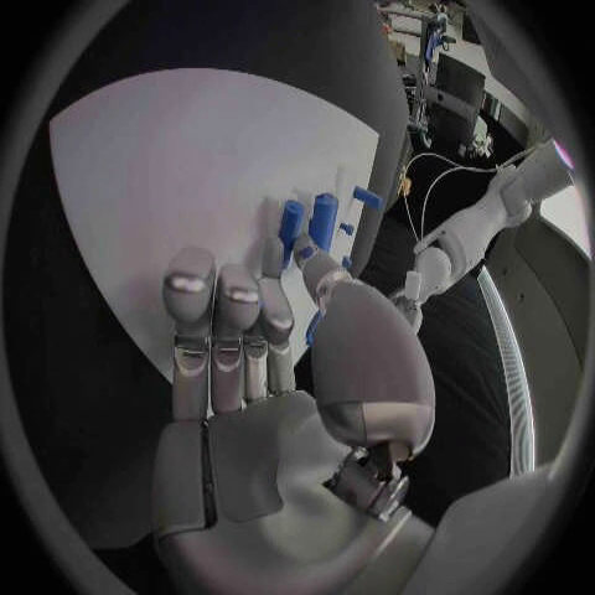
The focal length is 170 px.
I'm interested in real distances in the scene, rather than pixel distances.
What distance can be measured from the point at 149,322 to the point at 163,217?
5.0cm

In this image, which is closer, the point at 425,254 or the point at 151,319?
the point at 151,319

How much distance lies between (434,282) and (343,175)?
290 millimetres

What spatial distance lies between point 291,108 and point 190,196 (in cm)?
8.7

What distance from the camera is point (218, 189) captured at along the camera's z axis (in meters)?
0.08

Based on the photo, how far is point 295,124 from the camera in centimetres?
10.1

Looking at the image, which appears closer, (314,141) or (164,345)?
(164,345)

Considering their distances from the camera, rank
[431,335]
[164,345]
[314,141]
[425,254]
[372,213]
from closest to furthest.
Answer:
[164,345] → [314,141] → [425,254] → [372,213] → [431,335]

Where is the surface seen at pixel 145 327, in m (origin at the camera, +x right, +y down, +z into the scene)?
(-0.086, 0.015, 0.075)

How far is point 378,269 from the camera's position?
1.45 metres

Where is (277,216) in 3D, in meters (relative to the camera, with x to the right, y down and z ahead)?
(-0.013, -0.053, 0.131)

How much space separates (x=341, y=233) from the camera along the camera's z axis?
0.26m

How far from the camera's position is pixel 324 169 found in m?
0.15

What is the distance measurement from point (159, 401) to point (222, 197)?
0.14 m

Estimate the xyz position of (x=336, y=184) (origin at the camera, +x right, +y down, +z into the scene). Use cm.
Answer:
(5.3, -11.0, 18.2)

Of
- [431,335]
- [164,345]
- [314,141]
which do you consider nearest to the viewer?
[164,345]

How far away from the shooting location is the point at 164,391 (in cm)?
10.2

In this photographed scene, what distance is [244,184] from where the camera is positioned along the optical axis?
9.4cm

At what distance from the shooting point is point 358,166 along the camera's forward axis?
21.2 centimetres

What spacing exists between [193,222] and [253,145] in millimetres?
52

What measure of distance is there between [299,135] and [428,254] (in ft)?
1.21

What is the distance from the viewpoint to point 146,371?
8.5 cm
